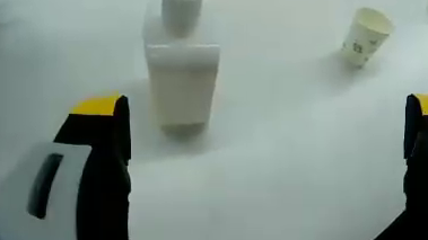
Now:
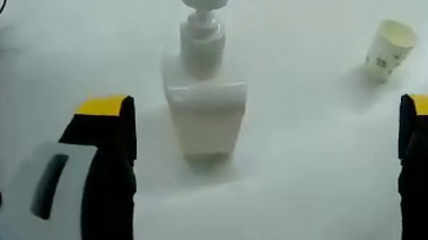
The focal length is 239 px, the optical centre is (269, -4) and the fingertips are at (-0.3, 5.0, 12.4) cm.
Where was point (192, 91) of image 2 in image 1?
[171, 49]
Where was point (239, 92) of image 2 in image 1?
[213, 54]
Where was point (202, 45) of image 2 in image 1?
[183, 2]
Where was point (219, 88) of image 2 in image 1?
[195, 48]
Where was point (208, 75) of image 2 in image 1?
[186, 33]
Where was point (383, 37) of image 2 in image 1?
[360, 24]
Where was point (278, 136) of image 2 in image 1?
[253, 112]
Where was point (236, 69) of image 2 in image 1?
[212, 31]
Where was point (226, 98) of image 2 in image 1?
[201, 58]
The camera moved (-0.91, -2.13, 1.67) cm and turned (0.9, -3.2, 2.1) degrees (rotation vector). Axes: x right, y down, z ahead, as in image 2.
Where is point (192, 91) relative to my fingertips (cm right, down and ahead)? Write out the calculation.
In image 1: (171, 49)
Lens distortion: too large to triangulate
Estimated depth ≈ 15.0 cm
Right of the camera ≈ -5.3 cm
Down from the camera ≈ 6.6 cm
Offset = (right, down, depth) − fingertips = (-5.3, 6.6, 15.0) − (-0.3, 5.0, 12.4) = (-5.0, 1.6, 2.6) cm
Between the fingers? no
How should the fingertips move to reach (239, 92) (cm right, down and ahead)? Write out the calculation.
In image 1: (213, 54)
Lens distortion: too large to triangulate
Estimated depth ≈ 15.8 cm
Right of the camera ≈ -2.1 cm
Down from the camera ≈ 6.8 cm
Offset = (right, down, depth) − fingertips = (-2.1, 6.8, 15.8) − (-0.3, 5.0, 12.4) = (-1.8, 1.8, 3.4) cm
Between the fingers? no
